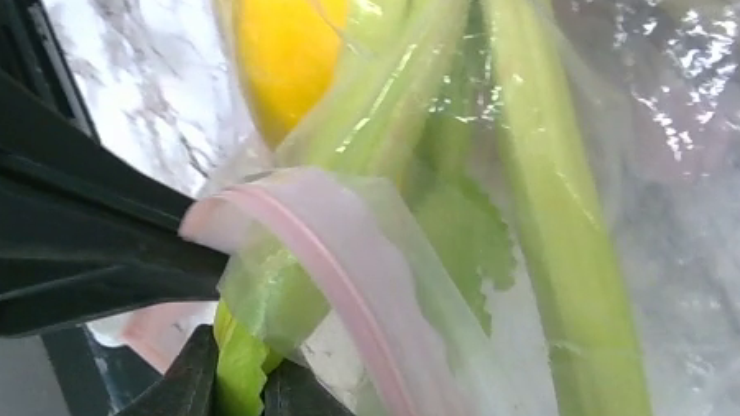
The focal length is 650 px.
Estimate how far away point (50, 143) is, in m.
0.14
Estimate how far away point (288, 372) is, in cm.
11.1
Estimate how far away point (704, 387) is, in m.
0.21
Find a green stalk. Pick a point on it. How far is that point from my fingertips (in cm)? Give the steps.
Where the fingertips would meet: pixel (249, 339), depth ≈ 14.9 cm
Green stalk: pixel (576, 275), depth ≈ 15.2 cm
Forward = object depth - fingertip depth = 15.2 - 14.9 = 0.3 cm
Right of the fingertips ≈ 7.7 cm
Down from the fingertips ≈ -1.4 cm
Distance = √(forward² + right² + down²) = √(0.3² + 7.7² + (-1.4)²) = 7.8 cm
